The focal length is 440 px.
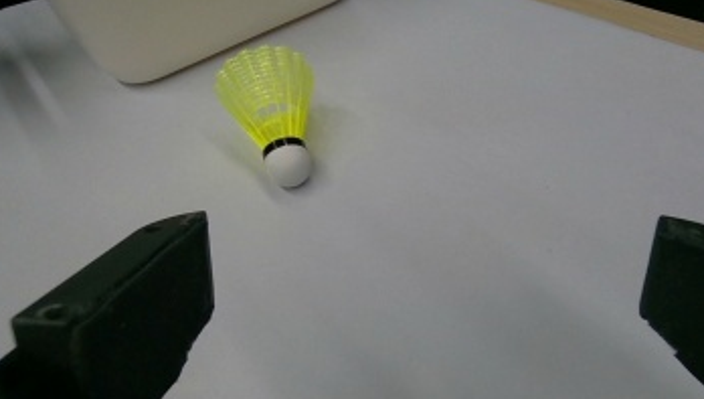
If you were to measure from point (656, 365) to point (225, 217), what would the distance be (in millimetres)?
223

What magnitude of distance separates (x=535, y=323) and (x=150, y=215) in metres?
0.219

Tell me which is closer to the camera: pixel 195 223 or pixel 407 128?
pixel 195 223

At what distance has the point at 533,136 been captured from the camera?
27.2 centimetres

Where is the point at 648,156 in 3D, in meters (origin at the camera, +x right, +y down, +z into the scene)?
(0.175, -0.025, 0.247)

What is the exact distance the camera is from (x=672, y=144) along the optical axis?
0.251 m

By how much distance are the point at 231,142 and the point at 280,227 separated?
90 mm

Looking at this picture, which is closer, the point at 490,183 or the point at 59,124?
the point at 490,183

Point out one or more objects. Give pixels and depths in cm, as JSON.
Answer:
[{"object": "bin", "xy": [187, 1], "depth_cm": 34.3}, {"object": "shuttlecock", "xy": [276, 110], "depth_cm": 26.6}]

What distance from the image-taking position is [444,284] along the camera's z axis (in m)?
0.211

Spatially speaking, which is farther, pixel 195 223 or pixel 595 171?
pixel 595 171

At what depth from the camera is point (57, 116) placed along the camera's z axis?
35.4 centimetres

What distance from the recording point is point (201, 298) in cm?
7.3

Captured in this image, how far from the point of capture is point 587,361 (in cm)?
17.7

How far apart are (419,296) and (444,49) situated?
0.230 meters

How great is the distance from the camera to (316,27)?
40.9 cm

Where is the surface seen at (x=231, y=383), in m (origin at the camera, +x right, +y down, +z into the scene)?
(-0.051, 0.079, 0.193)

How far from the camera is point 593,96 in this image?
292 millimetres
